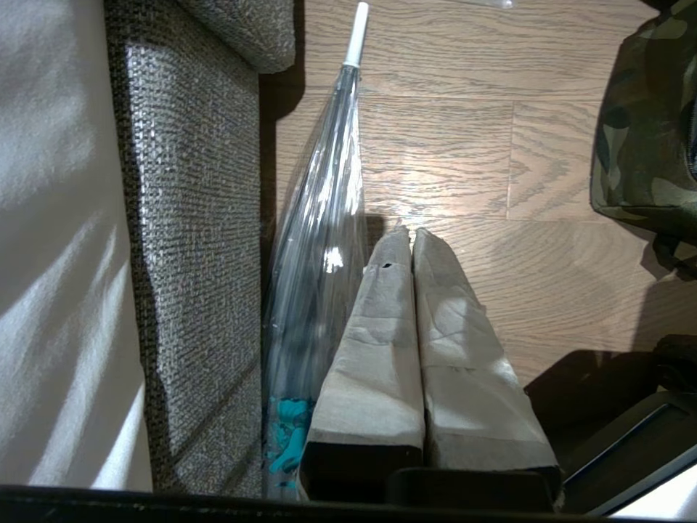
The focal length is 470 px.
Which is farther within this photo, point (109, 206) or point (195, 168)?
point (195, 168)

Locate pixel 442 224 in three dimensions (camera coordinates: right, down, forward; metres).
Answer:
(0.108, -0.043, 0.549)

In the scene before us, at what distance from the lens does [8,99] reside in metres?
0.155

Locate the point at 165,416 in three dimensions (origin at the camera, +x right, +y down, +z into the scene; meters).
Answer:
(-0.103, 0.087, 0.264)

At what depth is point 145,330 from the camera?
0.817ft

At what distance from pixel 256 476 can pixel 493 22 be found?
1.769ft

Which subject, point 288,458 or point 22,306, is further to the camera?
point 288,458

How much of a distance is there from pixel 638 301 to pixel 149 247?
540 millimetres

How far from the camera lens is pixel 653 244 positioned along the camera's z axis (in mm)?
536

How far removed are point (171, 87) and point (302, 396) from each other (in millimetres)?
358

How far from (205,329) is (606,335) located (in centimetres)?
47.3

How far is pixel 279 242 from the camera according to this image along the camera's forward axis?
535 mm

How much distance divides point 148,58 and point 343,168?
0.993 feet

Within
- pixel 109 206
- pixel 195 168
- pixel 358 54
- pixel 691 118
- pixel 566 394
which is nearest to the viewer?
pixel 109 206

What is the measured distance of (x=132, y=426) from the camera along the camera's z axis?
0.752 ft

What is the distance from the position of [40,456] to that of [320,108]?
17.81 inches

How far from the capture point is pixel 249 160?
40.0 cm

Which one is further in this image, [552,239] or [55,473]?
[552,239]

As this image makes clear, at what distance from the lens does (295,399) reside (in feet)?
1.685

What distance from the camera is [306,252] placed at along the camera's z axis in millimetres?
521

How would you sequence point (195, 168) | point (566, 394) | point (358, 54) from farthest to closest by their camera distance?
1. point (566, 394)
2. point (358, 54)
3. point (195, 168)

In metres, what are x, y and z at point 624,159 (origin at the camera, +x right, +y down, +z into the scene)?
(0.277, -0.103, 0.466)

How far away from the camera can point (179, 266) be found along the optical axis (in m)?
0.270
